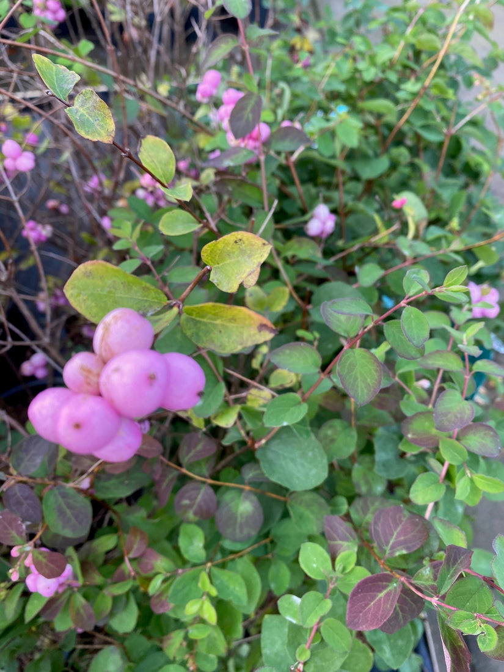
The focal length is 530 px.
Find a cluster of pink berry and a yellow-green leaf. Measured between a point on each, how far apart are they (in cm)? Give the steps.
Cluster of pink berry: at (115, 390), depth ≈ 12.0 cm
Yellow-green leaf: at (112, 291), depth ≈ 14.9 cm
Offset across the image ≈ 2.6 cm
Depth offset = 14.9 - 12.0 = 2.9 cm
Straight-line distance = √(offset across the image² + depth offset²) = √(2.6² + 2.9²) = 3.9 cm
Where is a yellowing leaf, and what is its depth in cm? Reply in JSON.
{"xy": [225, 327], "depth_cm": 15.2}
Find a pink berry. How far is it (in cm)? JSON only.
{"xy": [134, 382], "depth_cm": 11.8}
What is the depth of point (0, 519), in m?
0.183
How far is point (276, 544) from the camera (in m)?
0.230
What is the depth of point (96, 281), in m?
0.148
